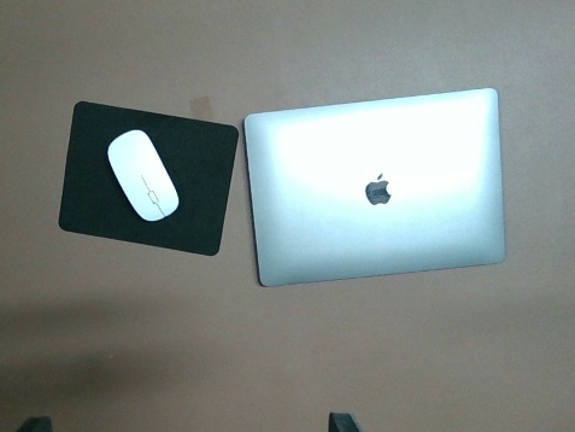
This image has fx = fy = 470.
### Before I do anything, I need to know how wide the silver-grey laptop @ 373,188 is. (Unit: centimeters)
20.8 cm

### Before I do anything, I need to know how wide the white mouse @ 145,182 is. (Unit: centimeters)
5.4 cm

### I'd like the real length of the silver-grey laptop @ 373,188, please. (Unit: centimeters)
30.1 cm

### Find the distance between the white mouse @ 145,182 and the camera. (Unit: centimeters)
55.5 cm

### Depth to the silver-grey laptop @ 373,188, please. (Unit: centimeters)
56.5 cm

